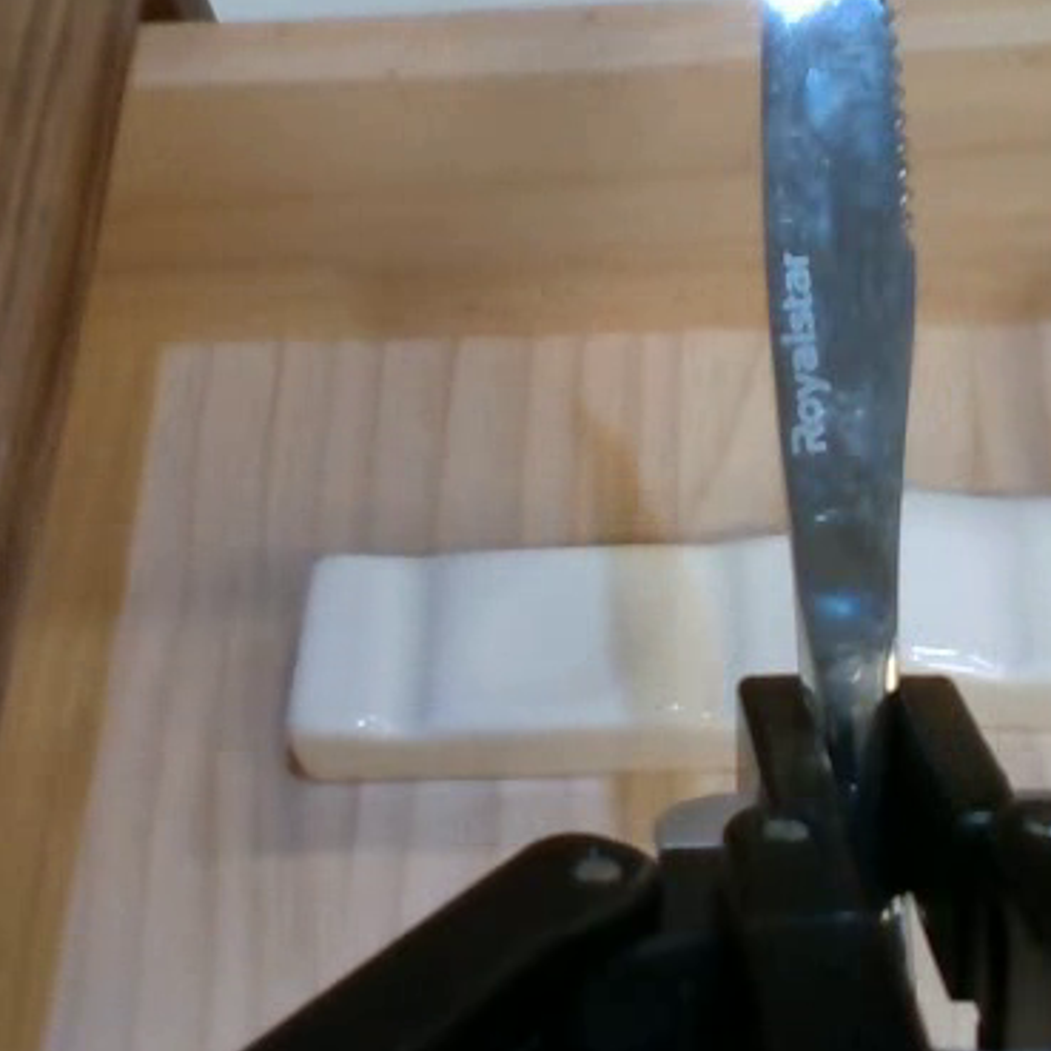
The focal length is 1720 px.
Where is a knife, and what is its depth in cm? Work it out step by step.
Pixel: (835, 172)
Edges: (770, 290), (912, 284)
Span in pixels = √((912 − 770)² + (290 − 284)²) = 142 px
True span ≈ 1.4 cm
Distance from the camera = focal length × true span / span in pixels = 1720 × 1.4 / 142 = 17.0 cm
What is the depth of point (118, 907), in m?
0.338
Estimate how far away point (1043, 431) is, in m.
0.358
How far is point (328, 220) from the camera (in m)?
0.353
